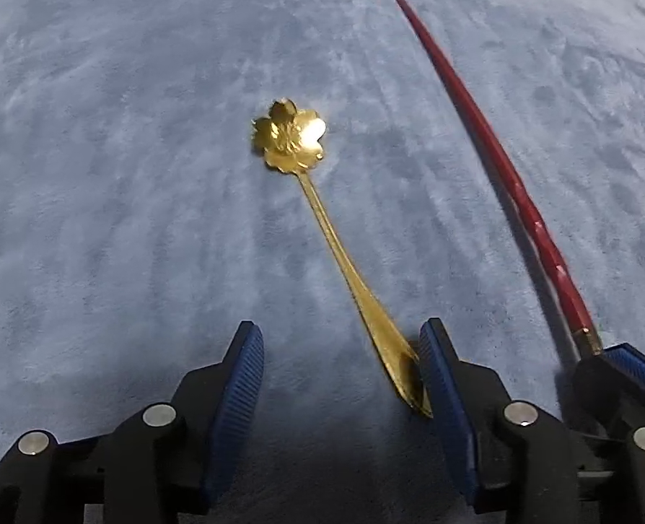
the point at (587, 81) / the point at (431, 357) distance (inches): 8
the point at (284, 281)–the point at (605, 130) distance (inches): 7
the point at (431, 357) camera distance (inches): 4
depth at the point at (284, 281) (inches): 6
